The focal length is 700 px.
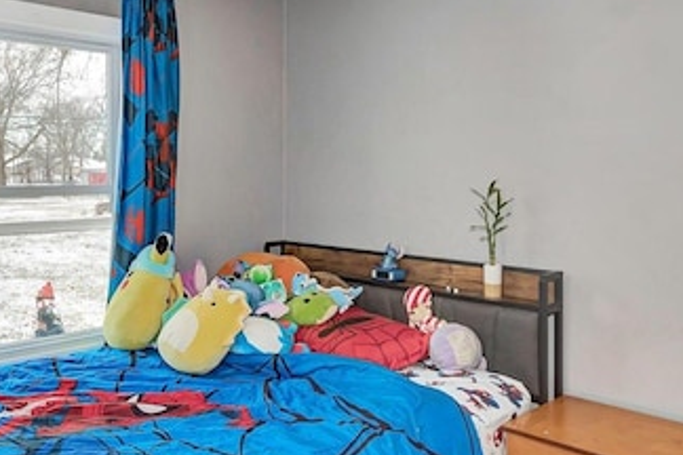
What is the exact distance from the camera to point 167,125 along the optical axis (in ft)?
10.9

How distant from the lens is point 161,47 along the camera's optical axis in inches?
128

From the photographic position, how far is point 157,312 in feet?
9.49

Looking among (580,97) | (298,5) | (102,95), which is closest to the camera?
(580,97)

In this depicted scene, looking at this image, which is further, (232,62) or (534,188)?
(232,62)

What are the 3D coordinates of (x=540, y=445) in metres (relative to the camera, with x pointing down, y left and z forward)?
(0.71, -0.65, 2.39)

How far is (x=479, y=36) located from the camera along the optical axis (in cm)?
308

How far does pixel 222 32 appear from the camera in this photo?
143 inches

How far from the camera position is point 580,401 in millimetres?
2796

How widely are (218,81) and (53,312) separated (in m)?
1.40

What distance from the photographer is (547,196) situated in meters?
2.90

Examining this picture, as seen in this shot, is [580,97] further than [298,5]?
No

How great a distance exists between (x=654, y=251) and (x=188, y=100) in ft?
7.31

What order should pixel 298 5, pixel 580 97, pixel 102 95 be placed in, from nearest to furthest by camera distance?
pixel 580 97
pixel 102 95
pixel 298 5

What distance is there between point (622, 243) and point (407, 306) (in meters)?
0.95

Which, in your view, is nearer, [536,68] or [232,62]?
[536,68]

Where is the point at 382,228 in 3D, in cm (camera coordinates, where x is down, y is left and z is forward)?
(0, -20, 353)

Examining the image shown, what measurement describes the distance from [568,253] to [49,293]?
7.41ft

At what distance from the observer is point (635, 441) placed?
237 centimetres

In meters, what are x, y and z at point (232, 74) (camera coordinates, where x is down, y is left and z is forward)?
(-0.82, 0.58, 3.70)

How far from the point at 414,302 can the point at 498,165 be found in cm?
70

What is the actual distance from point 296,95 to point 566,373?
2031 mm

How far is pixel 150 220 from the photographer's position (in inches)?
128
